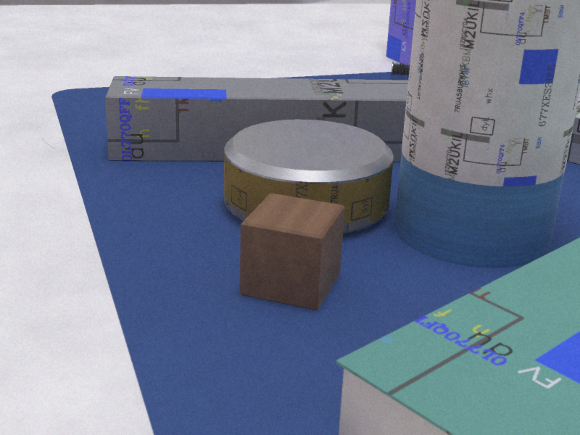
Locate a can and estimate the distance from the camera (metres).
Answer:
[309,168], 0.385 metres

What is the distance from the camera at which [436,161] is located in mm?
367

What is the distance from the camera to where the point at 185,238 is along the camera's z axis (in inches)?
15.45

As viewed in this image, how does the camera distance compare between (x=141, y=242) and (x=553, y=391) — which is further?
(x=141, y=242)

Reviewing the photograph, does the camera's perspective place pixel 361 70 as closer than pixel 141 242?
No

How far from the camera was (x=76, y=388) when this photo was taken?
0.935 ft

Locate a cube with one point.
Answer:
(291, 250)

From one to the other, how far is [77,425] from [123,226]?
150 mm

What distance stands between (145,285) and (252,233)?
5.5 centimetres

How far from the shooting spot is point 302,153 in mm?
403

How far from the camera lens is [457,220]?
1.216 ft

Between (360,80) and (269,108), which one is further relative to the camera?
(360,80)

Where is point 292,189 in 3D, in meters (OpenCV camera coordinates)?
(0.001, -0.013, 0.383)

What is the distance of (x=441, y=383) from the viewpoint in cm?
23.9

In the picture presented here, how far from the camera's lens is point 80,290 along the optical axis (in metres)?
0.35

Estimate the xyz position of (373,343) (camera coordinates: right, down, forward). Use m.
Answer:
(0.026, 0.039, 0.257)

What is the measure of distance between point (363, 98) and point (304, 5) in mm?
515

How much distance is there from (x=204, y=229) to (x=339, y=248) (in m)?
0.08

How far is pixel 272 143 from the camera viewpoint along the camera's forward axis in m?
0.41
